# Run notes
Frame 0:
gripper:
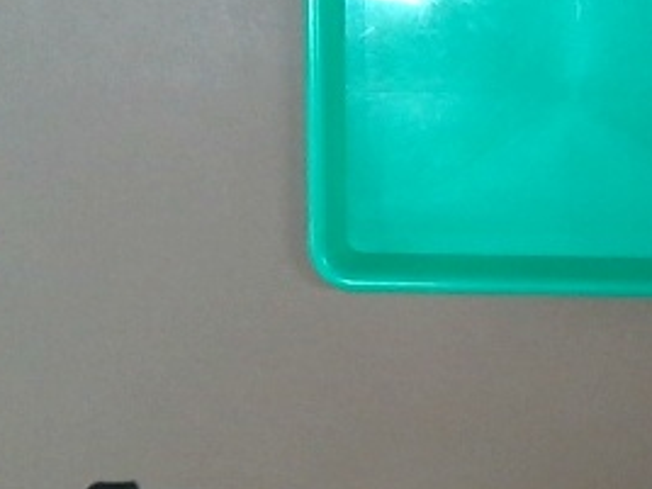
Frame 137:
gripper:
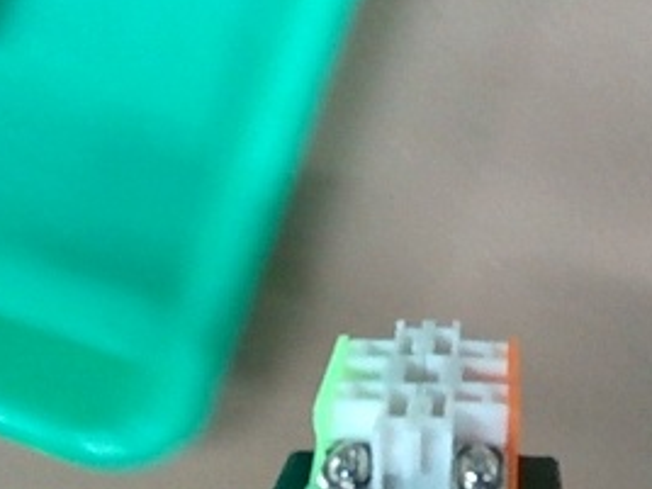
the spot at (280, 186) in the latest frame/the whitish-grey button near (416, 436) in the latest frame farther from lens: spot at (280, 186) in the latest frame
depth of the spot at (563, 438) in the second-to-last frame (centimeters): 63.1
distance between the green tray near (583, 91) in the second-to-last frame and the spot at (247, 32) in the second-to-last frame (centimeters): 21.7
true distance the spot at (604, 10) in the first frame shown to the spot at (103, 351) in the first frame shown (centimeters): 40.4
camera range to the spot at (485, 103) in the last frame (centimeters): 23.8
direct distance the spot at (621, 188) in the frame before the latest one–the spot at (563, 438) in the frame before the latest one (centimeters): 17.6
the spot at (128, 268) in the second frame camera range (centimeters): 27.0
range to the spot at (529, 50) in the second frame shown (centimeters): 23.2
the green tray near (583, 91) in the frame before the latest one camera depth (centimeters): 57.9
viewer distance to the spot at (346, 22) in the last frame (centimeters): 23.8
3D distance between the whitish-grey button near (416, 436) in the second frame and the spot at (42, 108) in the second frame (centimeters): 16.9
